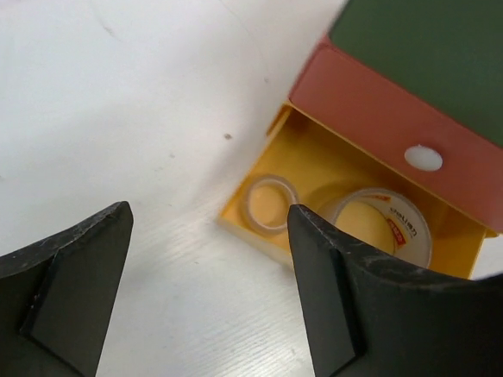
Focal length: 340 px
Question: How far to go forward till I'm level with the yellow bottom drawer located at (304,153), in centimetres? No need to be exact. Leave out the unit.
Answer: 14

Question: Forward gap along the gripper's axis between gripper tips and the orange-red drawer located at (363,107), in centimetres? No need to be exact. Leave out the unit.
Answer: 8

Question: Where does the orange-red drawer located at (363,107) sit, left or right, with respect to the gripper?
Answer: right

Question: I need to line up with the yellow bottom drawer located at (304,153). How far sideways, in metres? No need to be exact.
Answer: right by 0.08

